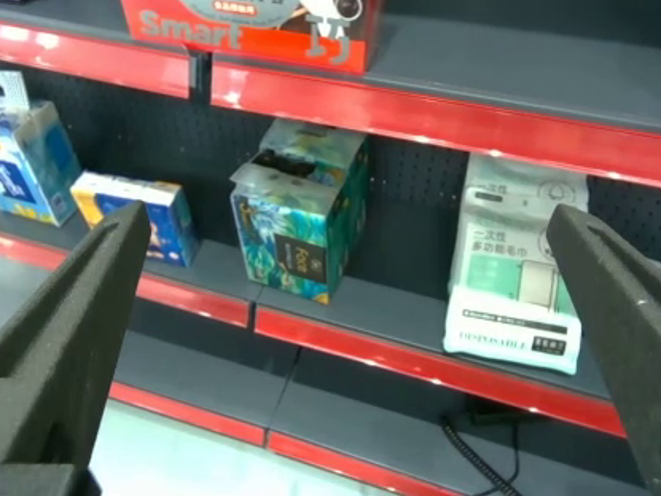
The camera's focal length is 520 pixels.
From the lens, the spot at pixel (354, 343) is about 71.4cm away.
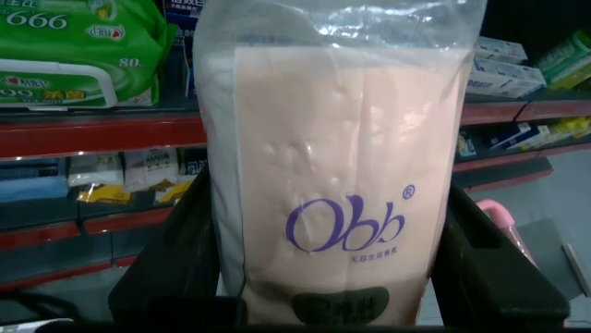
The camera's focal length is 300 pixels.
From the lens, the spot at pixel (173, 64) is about 35.7cm away.
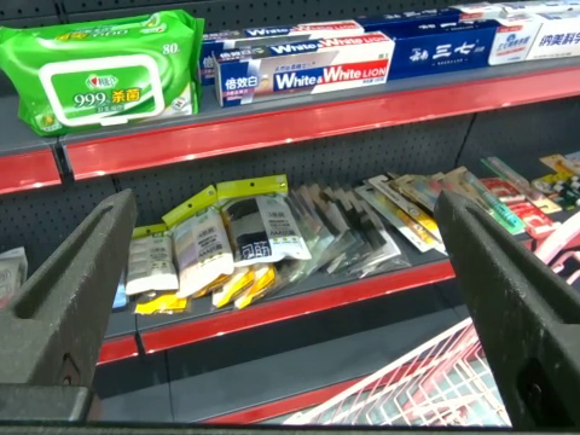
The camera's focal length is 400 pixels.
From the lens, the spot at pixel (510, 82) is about 56.6cm away.
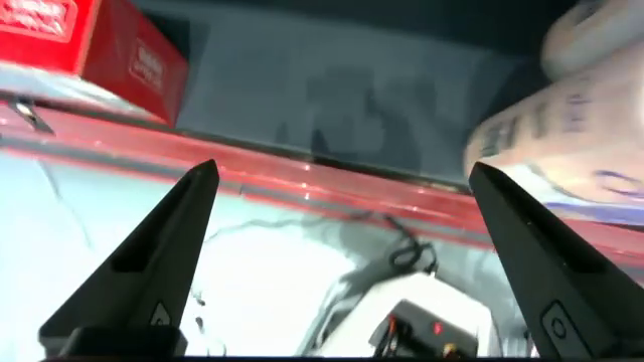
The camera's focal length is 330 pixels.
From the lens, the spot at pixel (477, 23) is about 30.9cm away.
